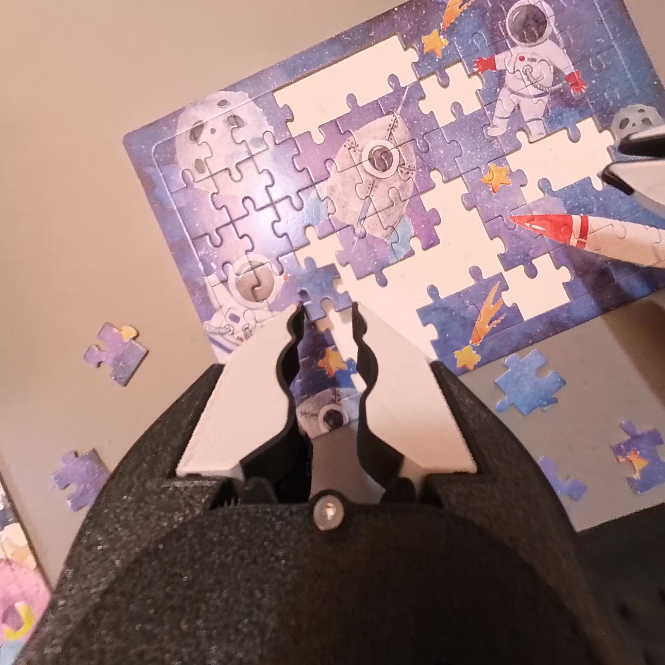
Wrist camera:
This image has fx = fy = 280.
Question: Give me the depth of the beige bench at (72,107). In cm, please.
Answer: Around 17.2 centimetres.

Question: Report the point-to-point distance between the beige bench at (72,107) and the spot at (10,101). In cm, please.
Answer: roughly 3.9 centimetres

Question: Any idea how far the spot at (137,343) is from the spot at (484,14), in cm?
Answer: Best guess: 28.5 centimetres.

Question: depth of the spot at (510,46)
In cm, please.
Answer: Its depth is about 16.4 centimetres.

